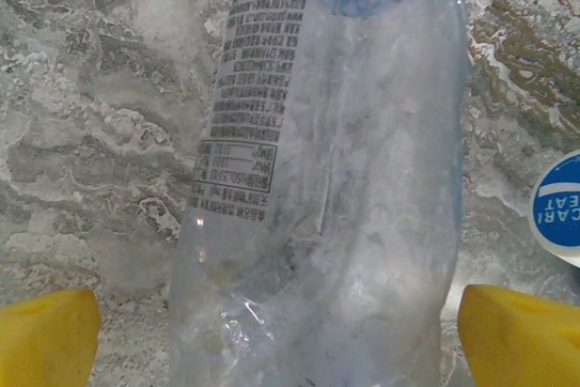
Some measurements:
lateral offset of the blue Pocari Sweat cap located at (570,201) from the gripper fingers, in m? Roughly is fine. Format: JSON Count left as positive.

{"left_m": -0.07}

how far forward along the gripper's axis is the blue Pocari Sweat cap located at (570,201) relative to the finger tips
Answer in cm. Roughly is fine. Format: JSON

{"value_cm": 2}

